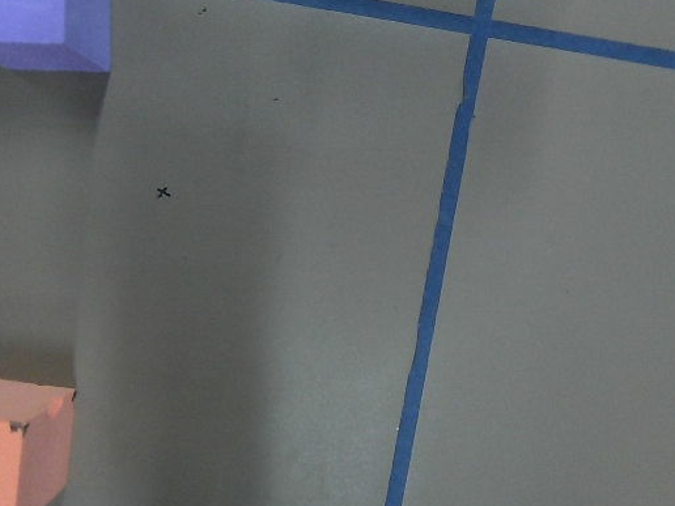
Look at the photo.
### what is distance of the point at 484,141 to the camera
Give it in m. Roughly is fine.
0.35 m

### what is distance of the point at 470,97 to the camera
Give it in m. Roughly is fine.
0.35 m

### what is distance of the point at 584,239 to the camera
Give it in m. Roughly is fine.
0.36 m

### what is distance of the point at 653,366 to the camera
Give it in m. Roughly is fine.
0.36 m

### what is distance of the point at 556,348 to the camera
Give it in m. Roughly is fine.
0.36 m

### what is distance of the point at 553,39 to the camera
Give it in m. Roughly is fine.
0.35 m

